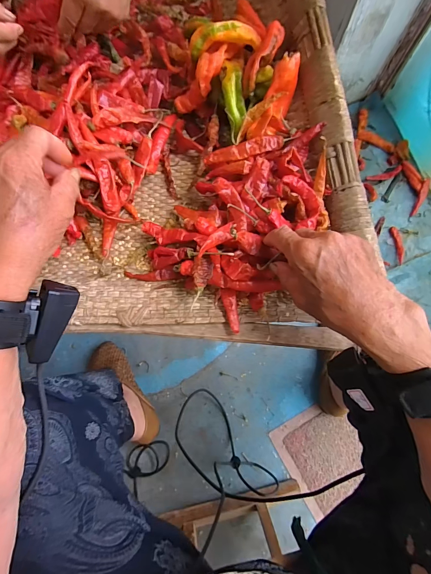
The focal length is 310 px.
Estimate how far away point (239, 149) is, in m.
0.349
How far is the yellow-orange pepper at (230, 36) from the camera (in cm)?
36.6
